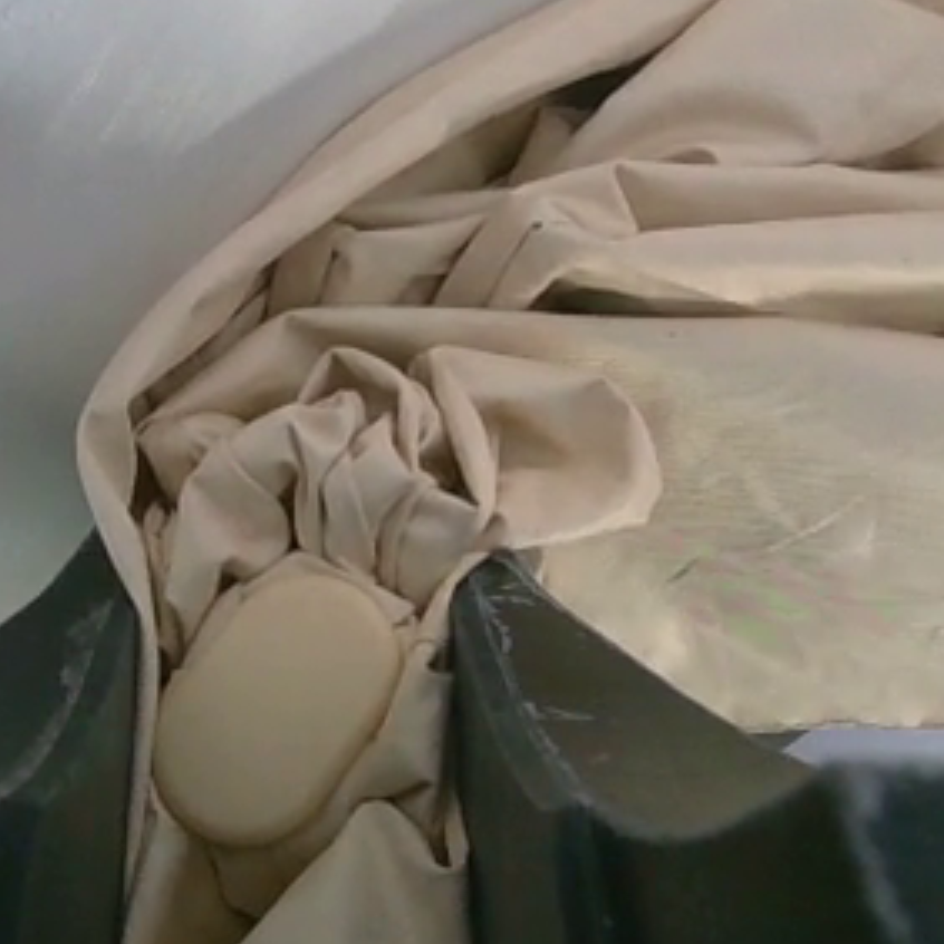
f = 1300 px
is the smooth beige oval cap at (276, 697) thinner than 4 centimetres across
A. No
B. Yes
B
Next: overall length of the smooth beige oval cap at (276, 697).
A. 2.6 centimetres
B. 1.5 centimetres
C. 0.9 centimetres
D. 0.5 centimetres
A
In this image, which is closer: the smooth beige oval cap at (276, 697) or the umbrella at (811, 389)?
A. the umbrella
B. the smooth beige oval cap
B
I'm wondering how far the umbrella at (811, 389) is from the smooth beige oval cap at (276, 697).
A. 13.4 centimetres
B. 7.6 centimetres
B
